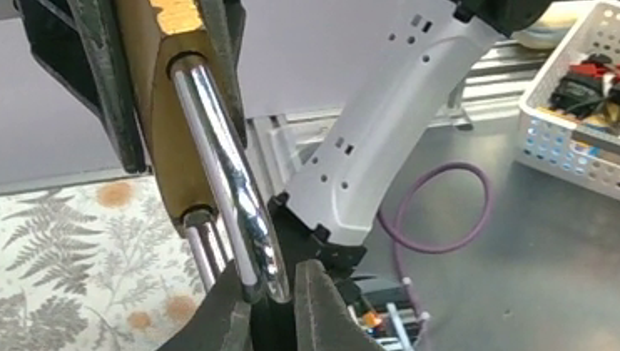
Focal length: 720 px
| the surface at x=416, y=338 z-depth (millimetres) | 664 |
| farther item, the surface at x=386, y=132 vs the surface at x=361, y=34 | surface at x=361, y=34 |
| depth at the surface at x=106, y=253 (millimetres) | 725 |
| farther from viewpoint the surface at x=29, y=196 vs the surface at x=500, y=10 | surface at x=29, y=196 |
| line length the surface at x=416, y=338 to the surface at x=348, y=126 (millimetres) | 236 |
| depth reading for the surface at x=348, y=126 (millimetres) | 538 |
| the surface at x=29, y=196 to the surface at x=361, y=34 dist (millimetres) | 422 |
